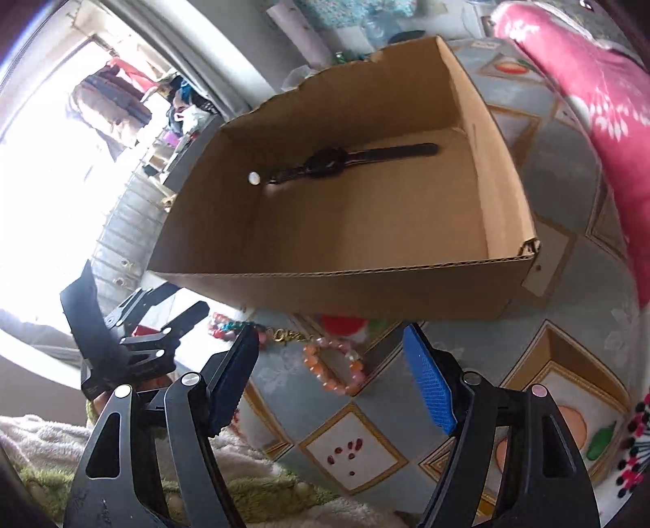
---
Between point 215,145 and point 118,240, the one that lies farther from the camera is point 118,240.
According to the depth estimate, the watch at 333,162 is 0.287m from the camera.
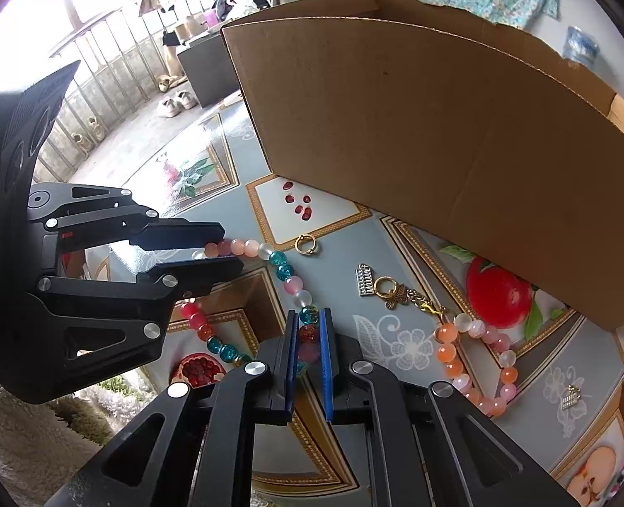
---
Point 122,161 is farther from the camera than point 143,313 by 1.074m.
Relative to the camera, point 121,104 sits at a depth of 1.445m.
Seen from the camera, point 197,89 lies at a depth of 1.089m.
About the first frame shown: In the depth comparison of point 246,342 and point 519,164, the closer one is point 246,342.
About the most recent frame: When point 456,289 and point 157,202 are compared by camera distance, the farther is point 157,202.
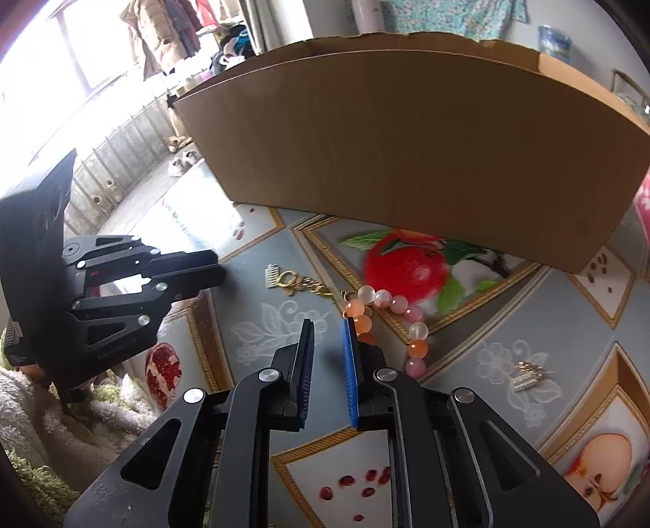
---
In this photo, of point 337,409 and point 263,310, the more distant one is point 263,310.
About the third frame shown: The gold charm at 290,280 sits 0.157m from the camera.
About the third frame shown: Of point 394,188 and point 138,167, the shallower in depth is point 394,188.
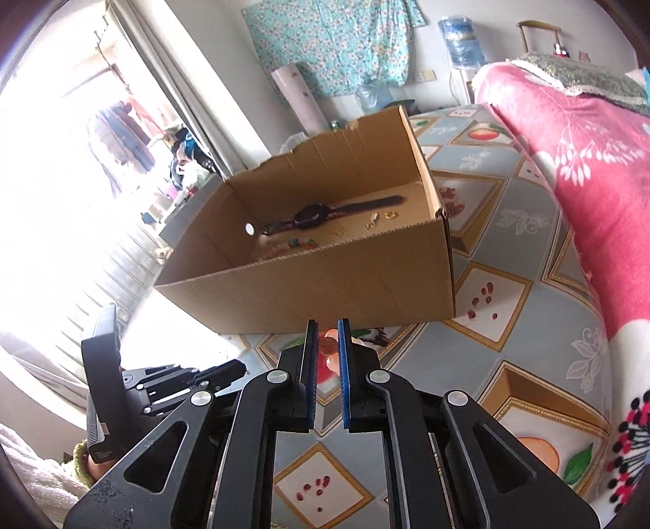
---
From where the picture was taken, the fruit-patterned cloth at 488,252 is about 0.202m away.
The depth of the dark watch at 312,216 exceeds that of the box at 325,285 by 0.181m.
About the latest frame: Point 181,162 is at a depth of 1.692m.
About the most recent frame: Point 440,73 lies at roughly 1.329m from the camera.
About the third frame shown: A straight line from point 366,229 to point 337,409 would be 0.113m long.
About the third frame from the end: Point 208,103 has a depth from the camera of 1.200m.
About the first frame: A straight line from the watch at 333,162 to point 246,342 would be 0.252m long.
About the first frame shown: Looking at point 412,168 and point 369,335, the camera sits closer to point 369,335.
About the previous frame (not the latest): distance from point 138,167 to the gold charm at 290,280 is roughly 2.519m
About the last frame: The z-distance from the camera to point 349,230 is 0.315m.
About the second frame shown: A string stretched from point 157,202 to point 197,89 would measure 1.321m.
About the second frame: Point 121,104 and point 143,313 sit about 2.456m from each other.
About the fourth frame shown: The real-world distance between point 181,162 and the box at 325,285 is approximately 2.168m.
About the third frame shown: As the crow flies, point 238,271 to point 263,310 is 0.041m.
